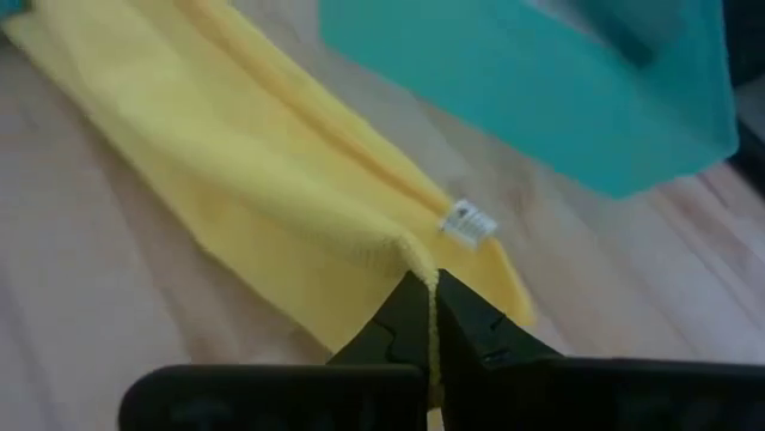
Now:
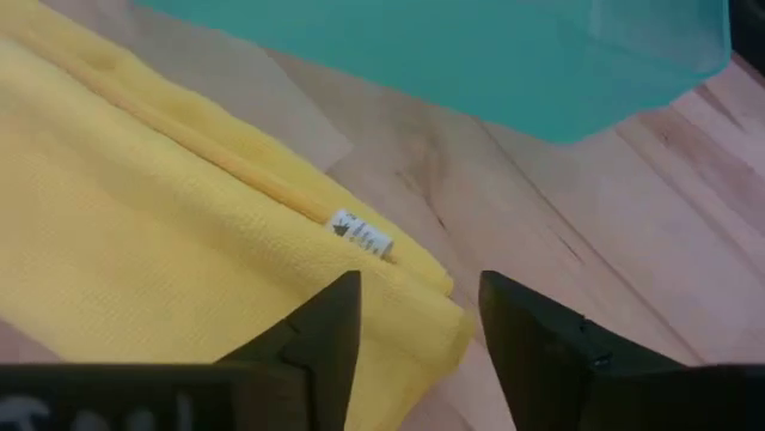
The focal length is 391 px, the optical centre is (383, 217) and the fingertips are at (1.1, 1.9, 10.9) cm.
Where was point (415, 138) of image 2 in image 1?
[514, 176]
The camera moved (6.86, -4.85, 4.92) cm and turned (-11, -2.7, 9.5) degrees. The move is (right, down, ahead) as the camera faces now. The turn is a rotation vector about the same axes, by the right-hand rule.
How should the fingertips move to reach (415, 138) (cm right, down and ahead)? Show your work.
Same point in image 1: (514, 176)
Lens distortion: small
Without the rotation = (514, 176) rotated by (11, 2.7, -9.5) degrees = (526, 72)
Disparity in x = 526 - 415 = 111 px
Pixels from centre = 526 - 383 = 143 px
Depth = (focal length × move right - pixels from centre × move ahead) / disparity = (391 × 6.86 - 143 × 4.92) / 111 = (2682.26 - 703.56) / 111 = 1978.7 / 111 = 17.8 cm
Right of the camera = (x - centre x) × depth / focal length = (415 - 383) × 17.8 / 391 = 1.5 cm
Down from the camera = (y - centre y) × depth / focal length = (138 - 217) × 17.8 / 391 = -3.6 cm
From the fingertips = (right, down, depth) - fingertips = (1.5, -3.6, 17.8) - (1.1, 1.9, 10.9) = (0.4, -5.5, 6.9) cm
Between the fingers? no
